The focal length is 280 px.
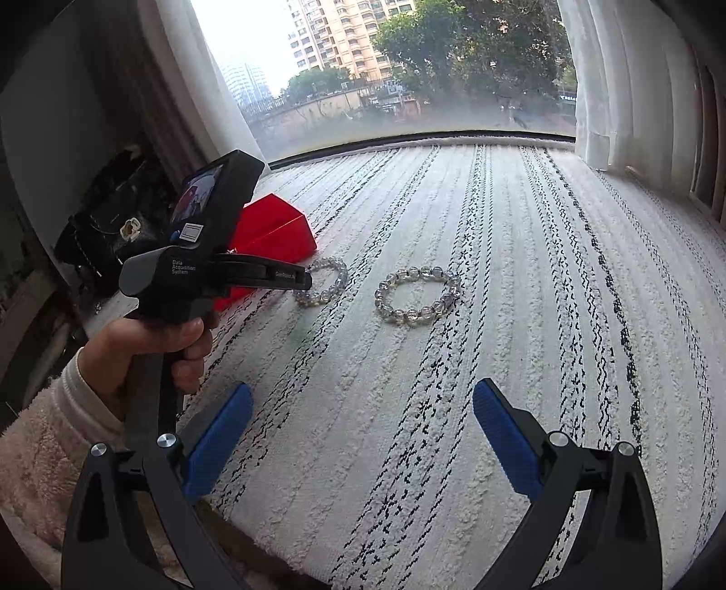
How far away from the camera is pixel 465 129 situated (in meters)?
0.554

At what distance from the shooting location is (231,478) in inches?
6.23

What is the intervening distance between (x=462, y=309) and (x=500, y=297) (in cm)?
3.6

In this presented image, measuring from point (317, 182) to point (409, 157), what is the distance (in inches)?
8.44

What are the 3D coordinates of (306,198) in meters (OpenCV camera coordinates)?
(-0.106, -0.206, 0.519)

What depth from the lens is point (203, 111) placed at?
0.586m

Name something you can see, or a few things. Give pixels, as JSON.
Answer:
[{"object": "star bracelet", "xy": [333, 281]}]

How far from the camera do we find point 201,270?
0.466 ft

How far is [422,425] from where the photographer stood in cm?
16.1

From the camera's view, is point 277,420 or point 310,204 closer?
point 277,420

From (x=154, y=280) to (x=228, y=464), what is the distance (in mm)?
143

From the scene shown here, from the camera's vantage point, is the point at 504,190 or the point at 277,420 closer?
the point at 277,420

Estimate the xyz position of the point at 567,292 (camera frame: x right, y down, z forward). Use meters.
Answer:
(0.181, -0.008, 0.196)

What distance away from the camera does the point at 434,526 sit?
112 millimetres

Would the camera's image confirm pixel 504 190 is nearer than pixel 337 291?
No

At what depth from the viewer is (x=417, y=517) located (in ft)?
0.389

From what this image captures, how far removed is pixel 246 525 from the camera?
0.129 metres

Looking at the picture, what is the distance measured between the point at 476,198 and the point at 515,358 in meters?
0.262
